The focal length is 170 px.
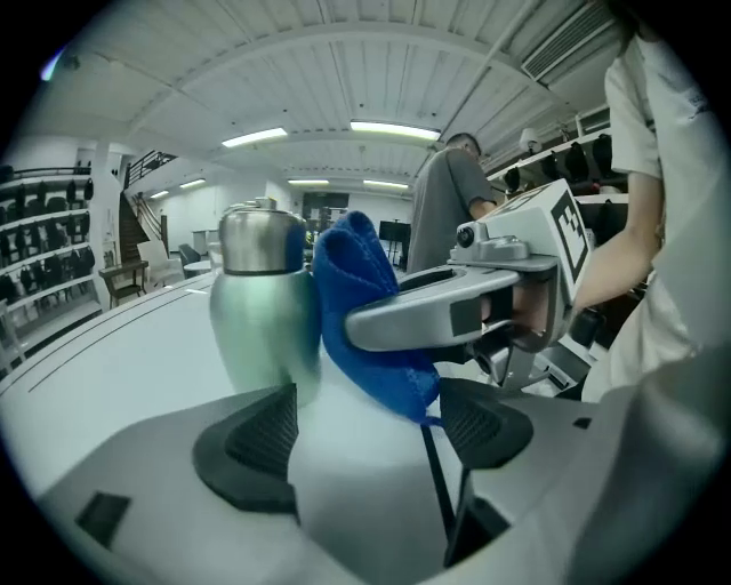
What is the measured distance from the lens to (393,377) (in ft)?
0.374

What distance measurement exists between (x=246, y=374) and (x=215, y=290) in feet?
0.174

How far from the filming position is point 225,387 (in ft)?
0.374

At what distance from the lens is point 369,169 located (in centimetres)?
384.5

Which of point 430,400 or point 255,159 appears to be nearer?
point 430,400

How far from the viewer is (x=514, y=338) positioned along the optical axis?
113mm

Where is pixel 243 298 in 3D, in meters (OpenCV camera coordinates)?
(-0.064, 0.002, 0.078)

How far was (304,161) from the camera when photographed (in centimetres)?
342.6

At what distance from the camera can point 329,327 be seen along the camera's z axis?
115 mm

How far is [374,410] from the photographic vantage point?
123 millimetres

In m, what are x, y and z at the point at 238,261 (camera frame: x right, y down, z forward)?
(-0.067, -0.018, 0.076)

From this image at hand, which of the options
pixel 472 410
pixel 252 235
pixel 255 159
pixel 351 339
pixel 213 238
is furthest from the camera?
pixel 213 238

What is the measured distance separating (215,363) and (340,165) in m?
4.871

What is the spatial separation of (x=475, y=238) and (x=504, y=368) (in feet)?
0.374

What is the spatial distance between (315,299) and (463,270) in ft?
0.373

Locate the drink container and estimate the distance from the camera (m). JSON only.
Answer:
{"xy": [260, 310], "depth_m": 0.082}

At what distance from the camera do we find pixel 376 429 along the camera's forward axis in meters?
0.107

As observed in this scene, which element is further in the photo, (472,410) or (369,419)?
(369,419)
